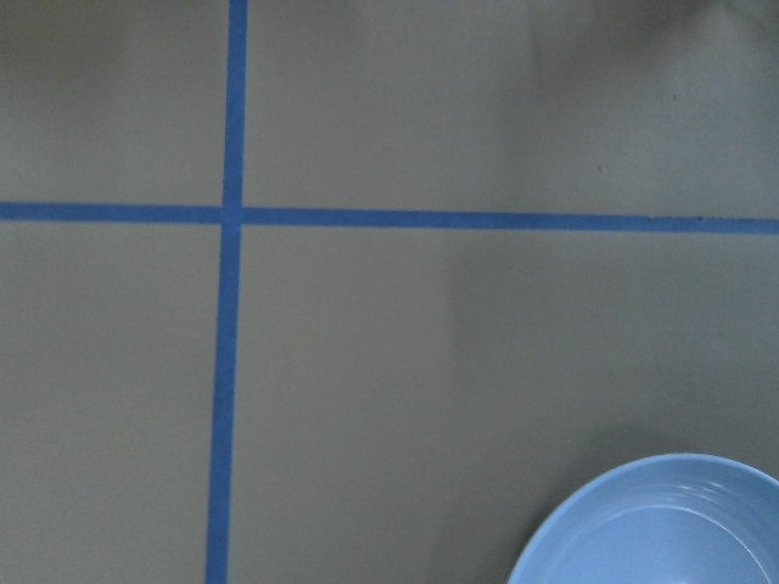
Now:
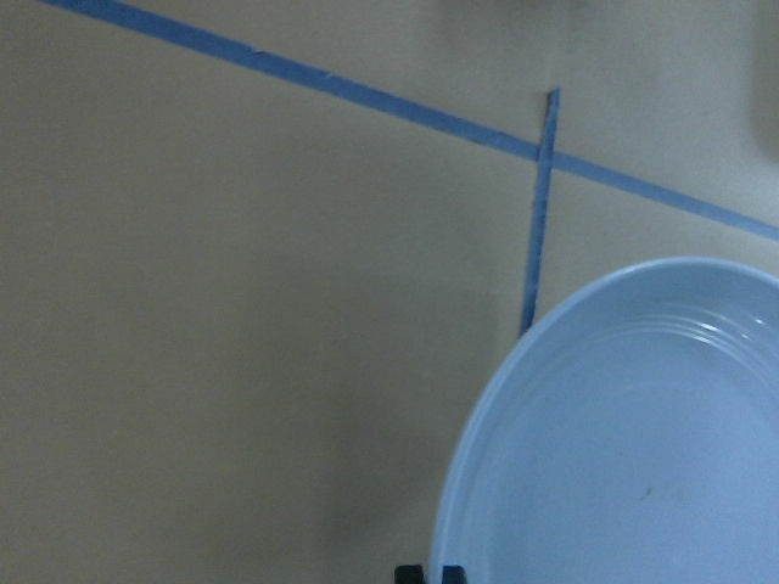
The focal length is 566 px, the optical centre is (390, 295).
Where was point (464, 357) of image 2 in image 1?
out of view
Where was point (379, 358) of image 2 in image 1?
out of view
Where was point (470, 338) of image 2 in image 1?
out of view
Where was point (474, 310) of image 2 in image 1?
out of view
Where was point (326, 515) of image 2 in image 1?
out of view
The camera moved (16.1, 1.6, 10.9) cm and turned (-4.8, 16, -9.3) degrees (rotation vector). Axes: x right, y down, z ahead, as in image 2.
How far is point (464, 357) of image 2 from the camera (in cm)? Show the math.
In image 1: out of view, so can't triangulate
Depth ≈ 28.6 cm
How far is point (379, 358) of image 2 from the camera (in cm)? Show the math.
In image 1: out of view, so can't triangulate
Depth ≈ 27.9 cm
